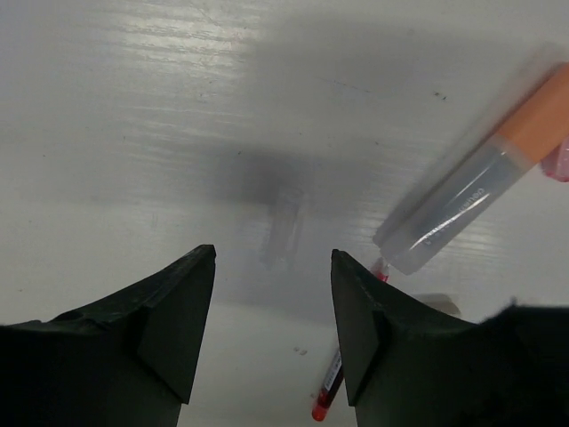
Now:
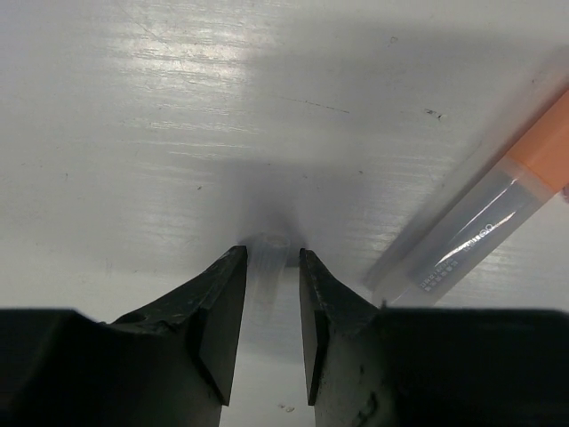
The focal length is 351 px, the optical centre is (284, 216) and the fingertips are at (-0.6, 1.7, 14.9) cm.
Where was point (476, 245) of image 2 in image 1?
[468, 209]
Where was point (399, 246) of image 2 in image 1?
[404, 209]
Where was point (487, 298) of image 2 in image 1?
[475, 255]
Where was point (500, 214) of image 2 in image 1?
[490, 182]
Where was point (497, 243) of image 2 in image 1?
[485, 206]
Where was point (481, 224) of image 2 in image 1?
[474, 190]
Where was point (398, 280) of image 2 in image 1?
[403, 237]
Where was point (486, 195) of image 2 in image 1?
[479, 166]
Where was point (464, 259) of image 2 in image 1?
[457, 220]
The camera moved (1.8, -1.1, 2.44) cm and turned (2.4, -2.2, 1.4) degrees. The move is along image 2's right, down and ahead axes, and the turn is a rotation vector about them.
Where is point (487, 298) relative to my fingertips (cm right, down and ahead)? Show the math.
In image 1: (475, 255)
Lens distortion: small
Corrected for the turn = (475, 255) rotated by (-2.4, 2.2, -1.4) degrees = (495, 266)
Parallax in y = 266 − 298 = -32 px
Pixels from centre = 266 − 216 = 50 px
Depth = (focal length × move down − pixels from centre × move ahead) ÷ parallax = (351 × (-1.1) − 50 × 2.44) ÷ (-32) = (-386.1 − 122) ÷ (-32) = -508.1 ÷ (-32) = 15.9 cm
Right of the camera = (x − centre x) × depth ÷ focal length = (487 − 284) × 15.9 ÷ 351 = 9.2 cm
Down from the camera = (y − centre y) × depth ÷ focal length = (298 − 216) × 15.9 ÷ 351 = 3.7 cm
From the fingertips = (right, down, depth) − fingertips = (9.2, 3.7, 15.9) − (-0.6, 1.7, 14.9) = (9.8, 2.0, 1.0) cm
Is that point where the fingertips would close? no
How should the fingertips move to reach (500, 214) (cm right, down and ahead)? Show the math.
In image 1: (490, 182)
Lens distortion: small
Corrected for the turn = (490, 182) rotated by (-2.4, 2.2, -1.4) degrees = (507, 191)
Parallax in y = 191 − 214 = -23 px
Pixels from centre = 191 − 216 = -25 px
Depth = (focal length × move down − pixels from centre × move ahead) ÷ parallax = (351 × (-1.1) − (-25) × 2.44) ÷ (-23) = (-386.1 − (-61)) ÷ (-23) = -325.1 ÷ (-23) = 14.1 cm
Right of the camera = (x − centre x) × depth ÷ focal length = (500 − 284) × 14.1 ÷ 351 = 8.7 cm
Down from the camera = (y − centre y) × depth ÷ focal length = (214 − 216) × 14.1 ÷ 351 = -0.1 cm
From the fingertips = (right, down, depth) − fingertips = (8.7, -0.1, 14.1) − (-0.6, 1.7, 14.9) = (9.3, -1.8, -0.8) cm
Is that point where the fingertips would close? no
